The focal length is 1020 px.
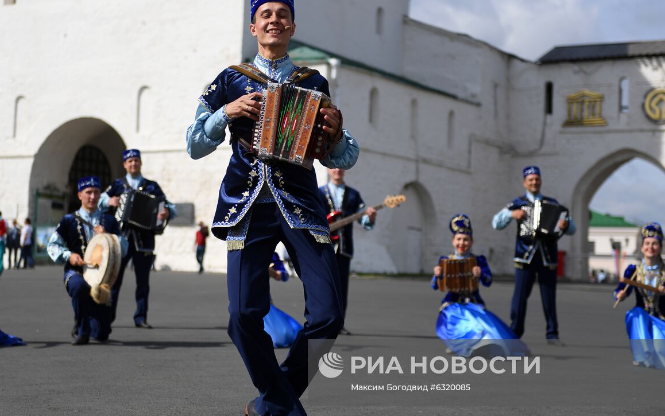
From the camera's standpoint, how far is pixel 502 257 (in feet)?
142

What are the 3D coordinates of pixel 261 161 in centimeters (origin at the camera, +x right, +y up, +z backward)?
(-38, 25, -545)

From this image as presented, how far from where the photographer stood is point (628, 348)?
12871 millimetres

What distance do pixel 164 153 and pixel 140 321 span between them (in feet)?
73.5

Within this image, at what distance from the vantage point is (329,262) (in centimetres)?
541

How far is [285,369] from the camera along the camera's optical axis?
5478 millimetres

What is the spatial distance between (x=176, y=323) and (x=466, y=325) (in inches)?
200

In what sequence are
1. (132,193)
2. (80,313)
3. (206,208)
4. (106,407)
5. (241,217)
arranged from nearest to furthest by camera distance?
(241,217) < (106,407) < (80,313) < (132,193) < (206,208)

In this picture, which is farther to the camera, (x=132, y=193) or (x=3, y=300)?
(x=3, y=300)

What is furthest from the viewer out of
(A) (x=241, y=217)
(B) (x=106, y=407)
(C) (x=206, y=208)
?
(C) (x=206, y=208)

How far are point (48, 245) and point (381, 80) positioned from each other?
26530 mm

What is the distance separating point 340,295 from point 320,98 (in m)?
1.05

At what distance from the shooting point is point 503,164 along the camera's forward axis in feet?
146

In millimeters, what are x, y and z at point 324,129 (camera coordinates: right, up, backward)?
(-44, 417, -5386)

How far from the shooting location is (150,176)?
35.4m

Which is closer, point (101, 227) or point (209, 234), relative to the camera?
point (101, 227)

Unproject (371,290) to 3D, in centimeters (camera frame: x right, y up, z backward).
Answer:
(90, -192, -2364)

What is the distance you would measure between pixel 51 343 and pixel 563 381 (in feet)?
18.2

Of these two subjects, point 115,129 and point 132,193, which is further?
point 115,129

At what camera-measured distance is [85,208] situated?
11.2m

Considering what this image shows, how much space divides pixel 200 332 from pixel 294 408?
7.91 m

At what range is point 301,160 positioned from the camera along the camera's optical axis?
5.34 m

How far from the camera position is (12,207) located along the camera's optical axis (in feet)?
123
